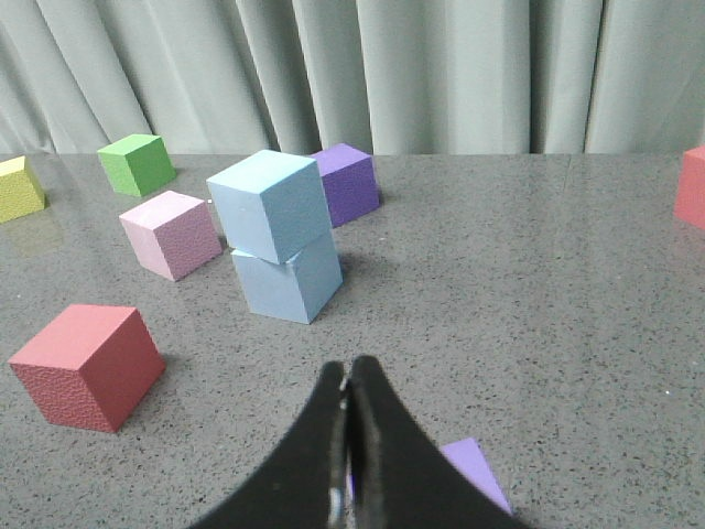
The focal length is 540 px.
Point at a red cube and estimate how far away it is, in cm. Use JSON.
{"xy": [689, 209], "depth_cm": 45.5}
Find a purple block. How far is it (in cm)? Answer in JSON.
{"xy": [346, 170], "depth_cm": 53.8}
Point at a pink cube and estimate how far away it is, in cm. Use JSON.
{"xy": [170, 230], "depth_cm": 50.5}
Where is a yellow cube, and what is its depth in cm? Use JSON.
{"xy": [23, 198], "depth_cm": 72.3}
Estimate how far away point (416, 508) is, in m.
0.065
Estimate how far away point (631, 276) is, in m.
0.415
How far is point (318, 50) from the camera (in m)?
0.677
